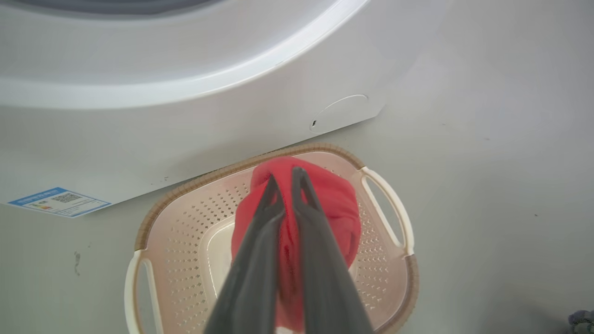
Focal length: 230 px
Q1. Check if the point at (494, 220) is closer to camera than the label located at (59, 202). Answer yes or no.
A1. no

Q2. Compute the depth of the point at (164, 175) in camera coordinates.
A2. I'd say 37.7cm.

Q3. Quick sanity check: the point at (380, 318) more than 50cm out from the camera? Answer yes or no.
A3. no

Q4. How far does the point at (112, 208) lie from the point of view of this shot?
A4. Close to 42.6cm.

Q5. Now determine: the point at (121, 261) or the point at (142, 272), which is farther from the camera?
A5. The point at (121, 261), I'd say.

Q6. Find the distance between the point at (509, 314) and the camera.
A6. Roughly 37.5cm from the viewpoint.

